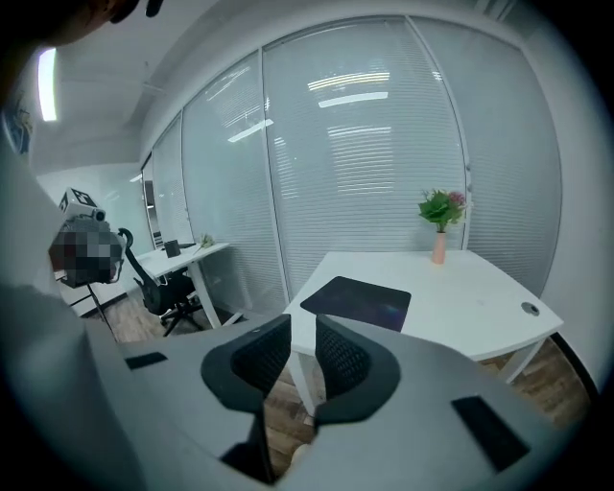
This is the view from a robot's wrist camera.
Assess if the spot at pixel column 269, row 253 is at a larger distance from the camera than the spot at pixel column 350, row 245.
yep
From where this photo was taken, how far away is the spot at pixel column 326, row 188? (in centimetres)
78.2
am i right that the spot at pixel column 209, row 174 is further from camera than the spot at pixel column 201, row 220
nope
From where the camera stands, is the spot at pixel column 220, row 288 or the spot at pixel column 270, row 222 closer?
spot at pixel column 270, row 222
